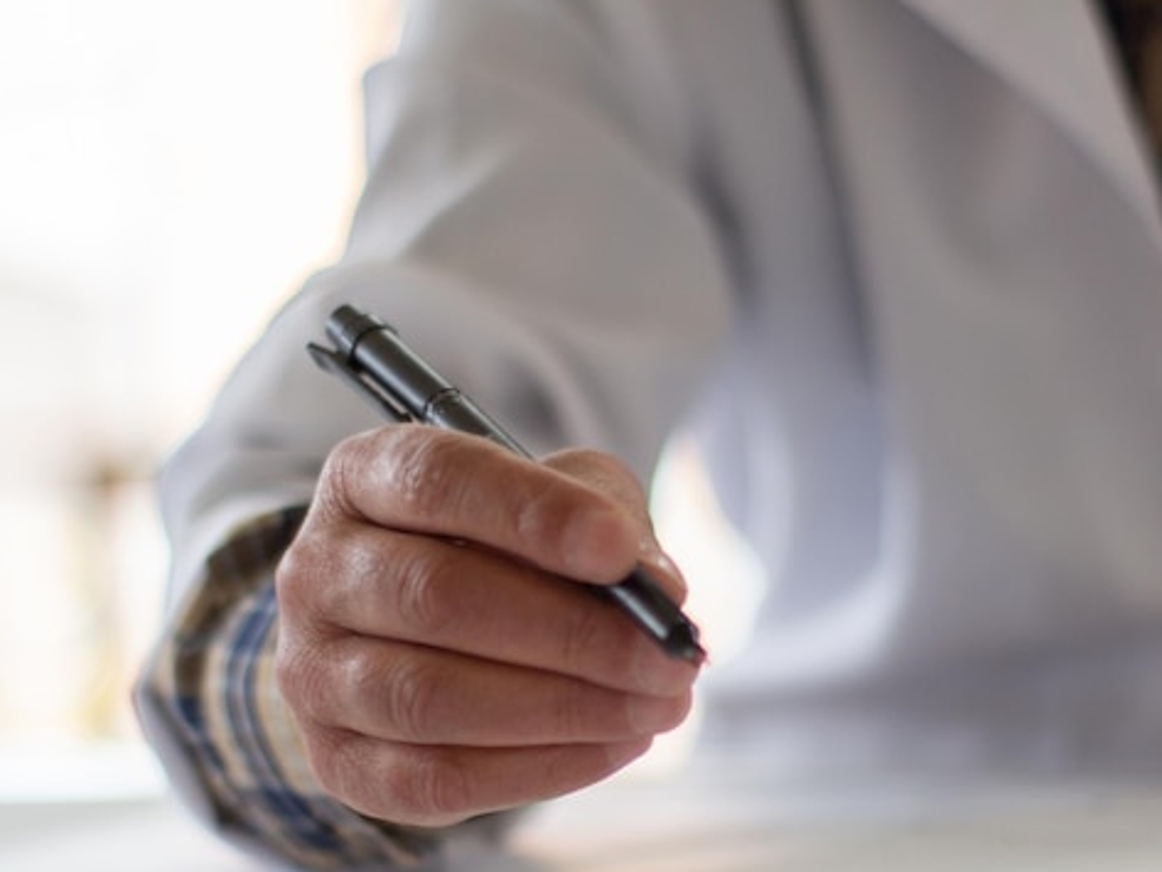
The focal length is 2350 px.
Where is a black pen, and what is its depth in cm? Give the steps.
Pixel: (455, 408)
Edges: (332, 315), (701, 654)
Size in the image = sqrt((701 - 332)**2 + (654 - 315)**2) = 501 px
Actual size ~ 11.5 cm
Depth = focal length * actual size / size in the image = 2350 * 11.5 / 501 = 53.9 cm
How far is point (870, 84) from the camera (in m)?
0.790
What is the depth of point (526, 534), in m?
0.470
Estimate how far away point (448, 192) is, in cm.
70.1
